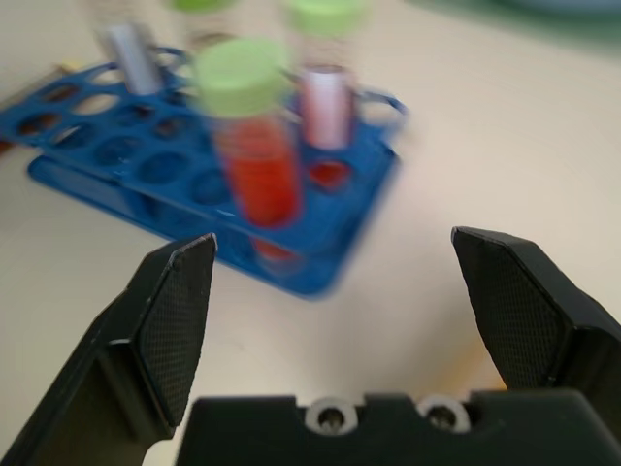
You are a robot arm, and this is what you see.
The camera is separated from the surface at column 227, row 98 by 12.7 centimeters.
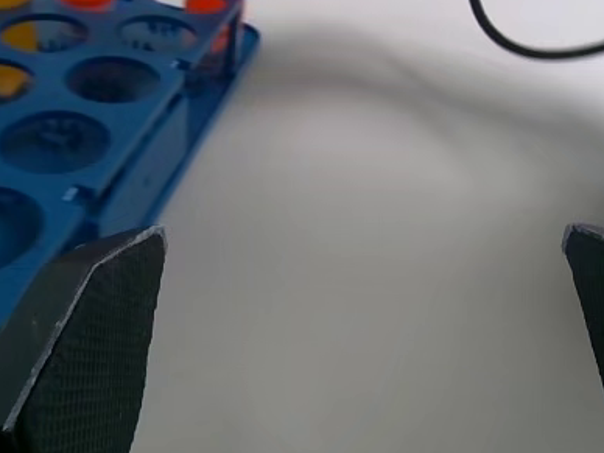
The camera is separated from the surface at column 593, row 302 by 9.2 centimeters.
